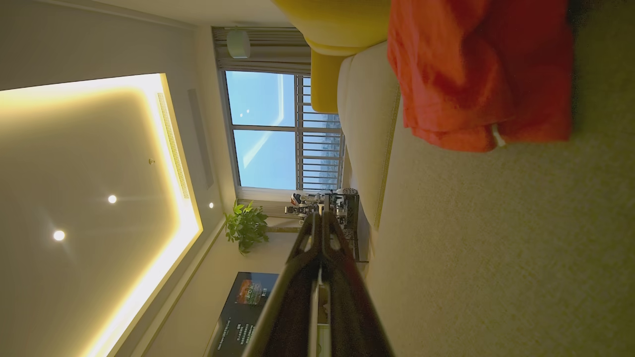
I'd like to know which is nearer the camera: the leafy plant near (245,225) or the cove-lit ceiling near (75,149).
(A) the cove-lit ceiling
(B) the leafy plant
(A)
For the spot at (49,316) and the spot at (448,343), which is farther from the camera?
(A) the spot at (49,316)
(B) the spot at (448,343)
(A)
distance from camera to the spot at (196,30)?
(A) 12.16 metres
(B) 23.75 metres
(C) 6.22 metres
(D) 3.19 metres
(D)
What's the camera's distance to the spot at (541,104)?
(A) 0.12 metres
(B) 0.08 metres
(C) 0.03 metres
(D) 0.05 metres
(A)
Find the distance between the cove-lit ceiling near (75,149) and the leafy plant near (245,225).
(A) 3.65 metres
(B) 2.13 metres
(B)
